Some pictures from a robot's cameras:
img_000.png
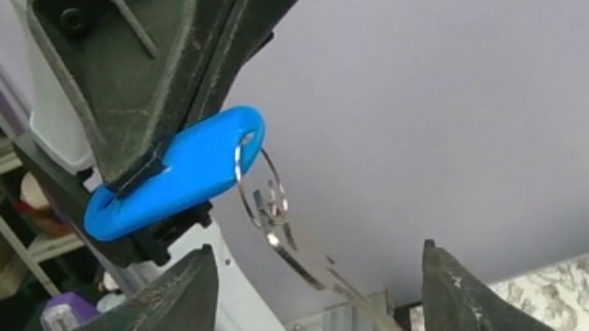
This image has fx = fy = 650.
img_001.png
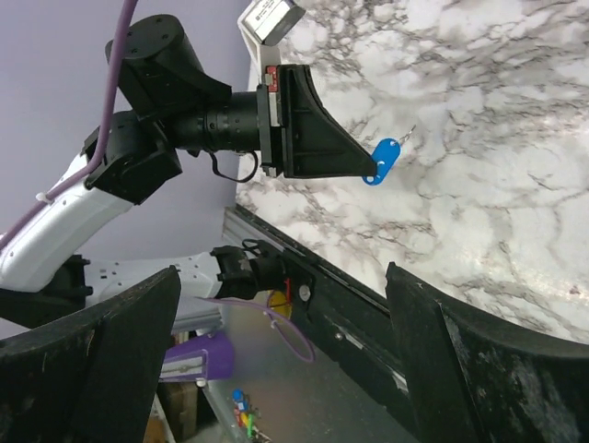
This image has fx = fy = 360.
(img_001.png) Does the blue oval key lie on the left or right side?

right

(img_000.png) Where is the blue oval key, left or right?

left

